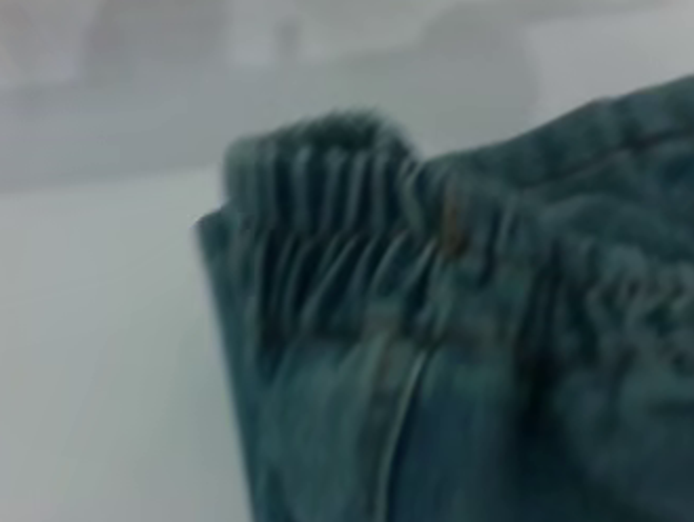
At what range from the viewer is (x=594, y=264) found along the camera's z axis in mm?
333

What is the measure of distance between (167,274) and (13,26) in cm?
16.8

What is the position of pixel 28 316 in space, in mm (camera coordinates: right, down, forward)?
(-97, 17, 394)

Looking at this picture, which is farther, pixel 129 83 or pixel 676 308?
pixel 129 83

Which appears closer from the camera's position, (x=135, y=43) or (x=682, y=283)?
(x=682, y=283)

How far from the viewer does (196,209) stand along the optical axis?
0.417 m

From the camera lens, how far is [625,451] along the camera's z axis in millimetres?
301

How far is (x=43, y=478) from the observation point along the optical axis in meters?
0.350

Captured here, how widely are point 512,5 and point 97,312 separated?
190mm

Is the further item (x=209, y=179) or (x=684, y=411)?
(x=209, y=179)

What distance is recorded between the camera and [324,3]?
49.0cm

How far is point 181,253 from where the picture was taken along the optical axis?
40.2 cm

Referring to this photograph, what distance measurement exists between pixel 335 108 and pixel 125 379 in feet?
0.420

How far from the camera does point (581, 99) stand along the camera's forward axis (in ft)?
1.386

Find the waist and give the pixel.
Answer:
(560, 276)

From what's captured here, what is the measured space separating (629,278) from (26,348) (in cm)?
17.9

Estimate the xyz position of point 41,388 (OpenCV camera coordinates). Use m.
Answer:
(-0.088, 0.037, 0.372)

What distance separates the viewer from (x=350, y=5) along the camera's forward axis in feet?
1.597
